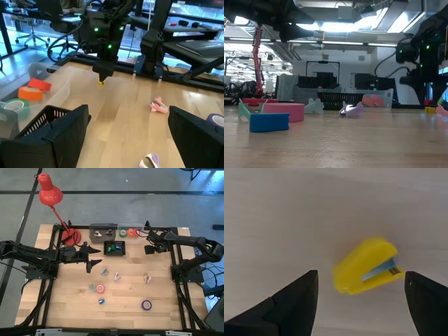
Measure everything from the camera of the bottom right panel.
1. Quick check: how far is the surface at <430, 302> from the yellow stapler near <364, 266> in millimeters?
about 44 mm
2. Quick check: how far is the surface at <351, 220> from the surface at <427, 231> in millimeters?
about 48 mm
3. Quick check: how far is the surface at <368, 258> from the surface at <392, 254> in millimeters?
about 13 mm
